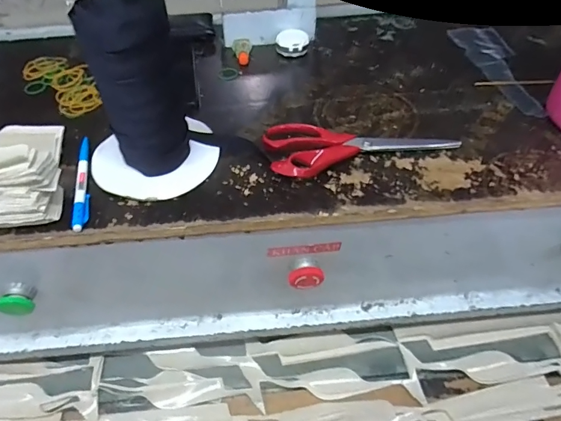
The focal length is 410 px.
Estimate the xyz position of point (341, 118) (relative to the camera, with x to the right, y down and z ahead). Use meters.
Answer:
(0.072, -0.109, 0.495)

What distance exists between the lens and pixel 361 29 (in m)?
0.649

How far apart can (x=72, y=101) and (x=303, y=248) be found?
349 millimetres

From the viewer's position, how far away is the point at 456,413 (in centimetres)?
53.8

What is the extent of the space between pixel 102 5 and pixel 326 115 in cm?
27.3

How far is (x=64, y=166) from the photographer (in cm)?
43.7

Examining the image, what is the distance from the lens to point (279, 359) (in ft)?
1.906

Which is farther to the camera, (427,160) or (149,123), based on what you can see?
(427,160)

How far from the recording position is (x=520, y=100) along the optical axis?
1.712 feet

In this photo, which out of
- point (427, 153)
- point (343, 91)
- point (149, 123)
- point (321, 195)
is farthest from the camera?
point (343, 91)

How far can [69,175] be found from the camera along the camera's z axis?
0.430 meters

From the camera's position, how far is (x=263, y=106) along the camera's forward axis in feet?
1.687

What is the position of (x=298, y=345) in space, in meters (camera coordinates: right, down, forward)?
(0.025, 0.195, 0.595)

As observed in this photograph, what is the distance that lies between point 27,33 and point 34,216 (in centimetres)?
45.8

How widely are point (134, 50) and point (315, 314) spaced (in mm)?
398

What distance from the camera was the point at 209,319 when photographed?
55.4 centimetres

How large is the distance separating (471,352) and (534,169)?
0.932ft

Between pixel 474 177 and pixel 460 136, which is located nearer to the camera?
pixel 474 177

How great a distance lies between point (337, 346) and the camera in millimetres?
595

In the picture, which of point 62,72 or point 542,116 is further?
point 62,72

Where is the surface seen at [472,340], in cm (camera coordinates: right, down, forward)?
(27.0, 18.2, 59.5)

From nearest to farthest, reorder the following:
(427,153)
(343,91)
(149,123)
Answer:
(149,123), (427,153), (343,91)

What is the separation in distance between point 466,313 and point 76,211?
1.681ft
